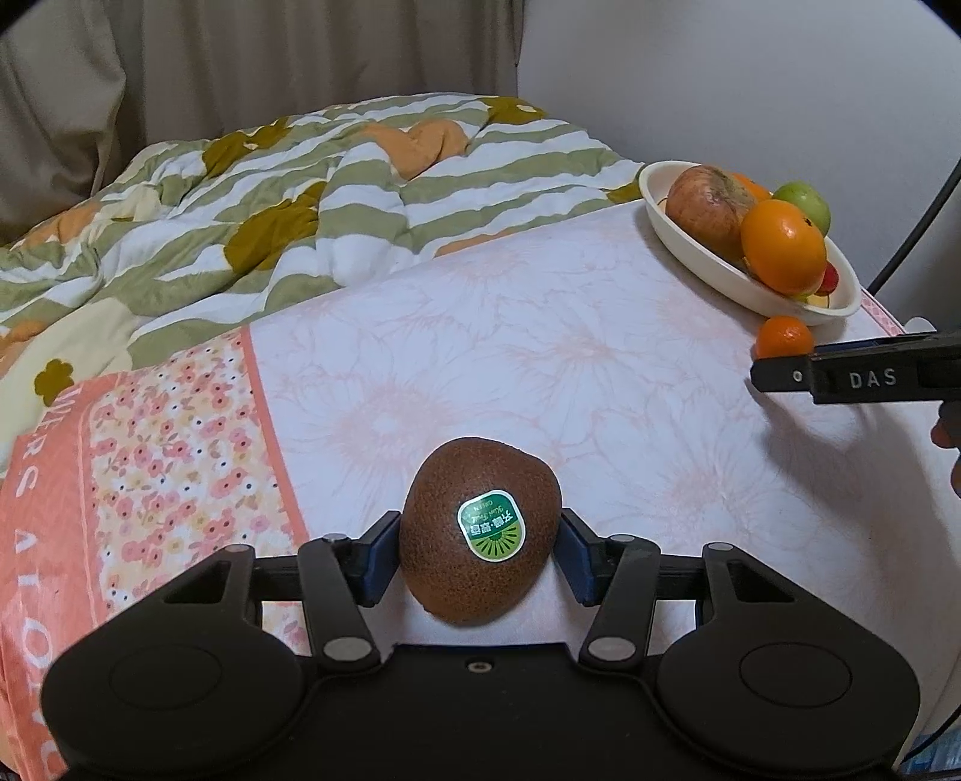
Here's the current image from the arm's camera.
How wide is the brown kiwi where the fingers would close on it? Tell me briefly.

Width-wise, the brown kiwi comes in at 0.047m.

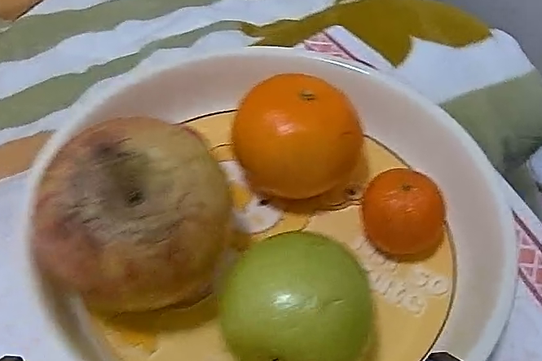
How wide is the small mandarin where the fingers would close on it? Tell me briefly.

Width-wise, the small mandarin comes in at 0.036m.

